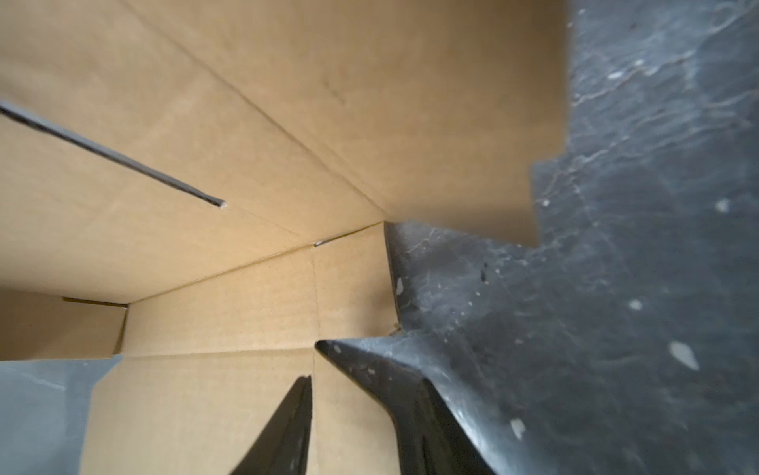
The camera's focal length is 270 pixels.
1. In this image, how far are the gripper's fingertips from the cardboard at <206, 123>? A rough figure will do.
From the fingertips, the distance to the cardboard at <206, 123> comes to 0.09 m.
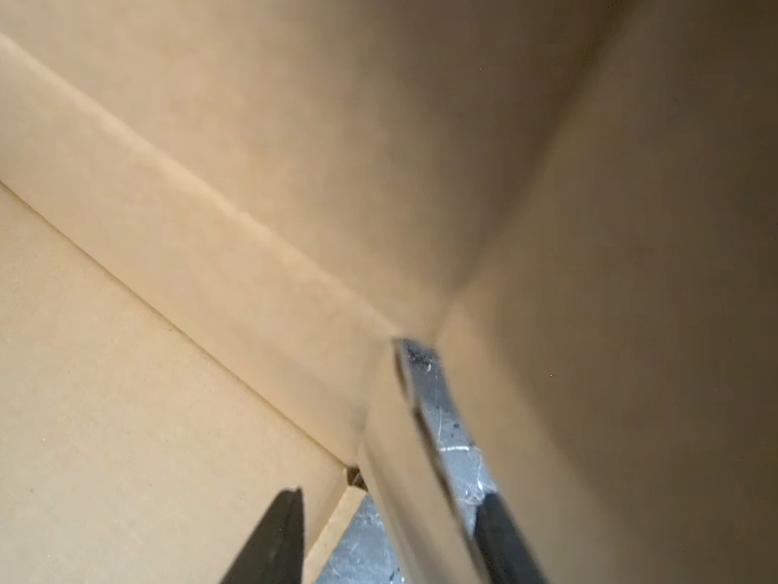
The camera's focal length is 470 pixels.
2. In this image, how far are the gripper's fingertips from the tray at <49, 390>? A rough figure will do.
From the fingertips, the distance to the tray at <49, 390> comes to 0.21 m.
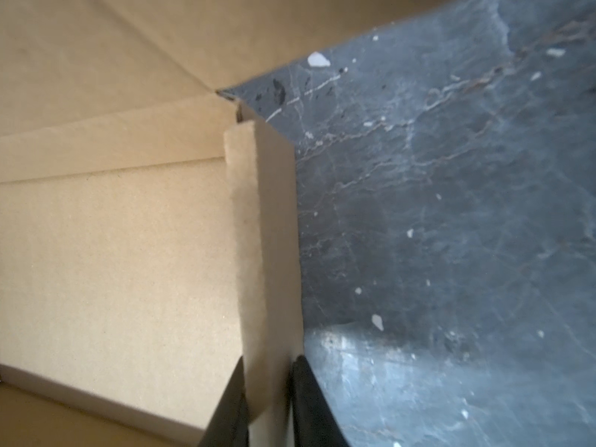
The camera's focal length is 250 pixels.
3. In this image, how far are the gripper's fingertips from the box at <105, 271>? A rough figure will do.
From the fingertips, the distance to the box at <105, 271> comes to 0.12 m.
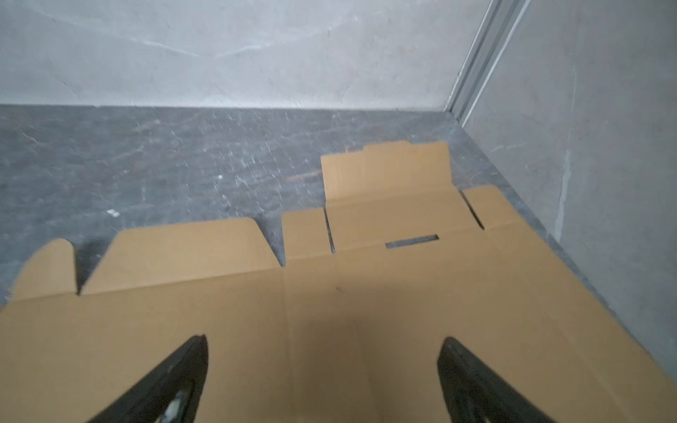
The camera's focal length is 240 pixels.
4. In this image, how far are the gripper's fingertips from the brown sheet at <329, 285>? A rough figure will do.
From the fingertips, the distance to the brown sheet at <329, 285> comes to 0.11 m.
